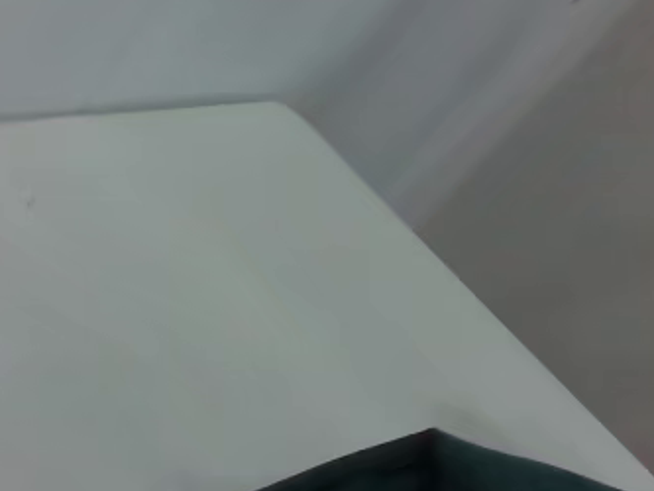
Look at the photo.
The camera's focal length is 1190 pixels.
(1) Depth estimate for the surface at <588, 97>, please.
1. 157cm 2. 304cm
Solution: 1
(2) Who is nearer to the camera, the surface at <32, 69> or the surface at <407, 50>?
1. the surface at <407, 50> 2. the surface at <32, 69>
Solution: 2
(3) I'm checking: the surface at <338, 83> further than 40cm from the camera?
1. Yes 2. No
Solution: 1
